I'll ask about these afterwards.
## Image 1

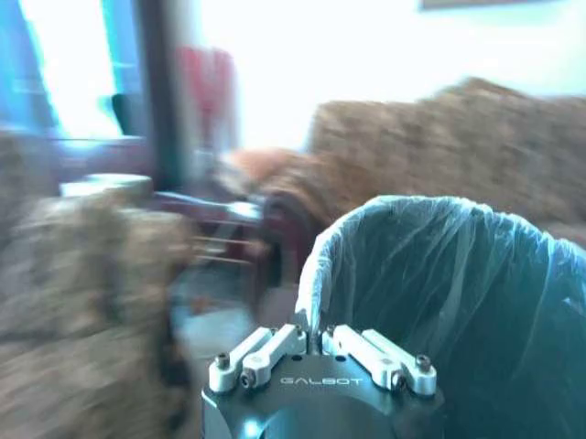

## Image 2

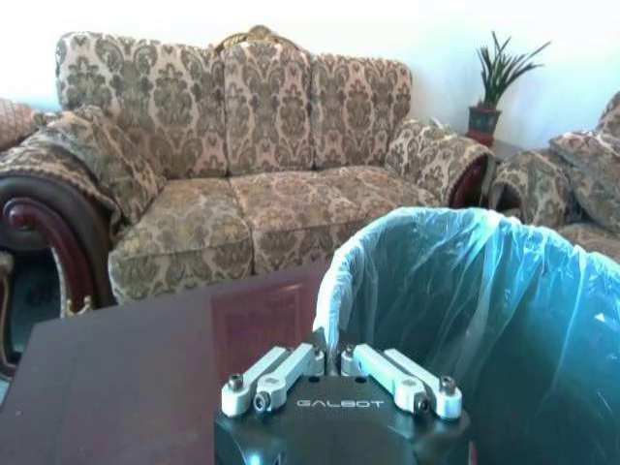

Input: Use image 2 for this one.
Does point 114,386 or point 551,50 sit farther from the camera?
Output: Point 551,50 is deeper.
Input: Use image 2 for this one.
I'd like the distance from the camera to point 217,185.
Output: It's roughly 1.61m from the lens.
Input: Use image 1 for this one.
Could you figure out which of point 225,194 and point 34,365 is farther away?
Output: That would be point 225,194.
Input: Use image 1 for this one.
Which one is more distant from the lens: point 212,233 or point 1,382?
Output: That would be point 212,233.
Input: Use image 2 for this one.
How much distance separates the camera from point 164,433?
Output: Maybe 0.55m.
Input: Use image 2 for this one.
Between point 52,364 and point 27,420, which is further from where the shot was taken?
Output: Point 52,364.
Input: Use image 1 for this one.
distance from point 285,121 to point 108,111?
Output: Estimated: 1.26m.
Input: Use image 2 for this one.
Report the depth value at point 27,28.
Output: It's 1.51m away.
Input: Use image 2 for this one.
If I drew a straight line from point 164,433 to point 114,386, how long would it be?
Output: Around 0.16m, point to point.
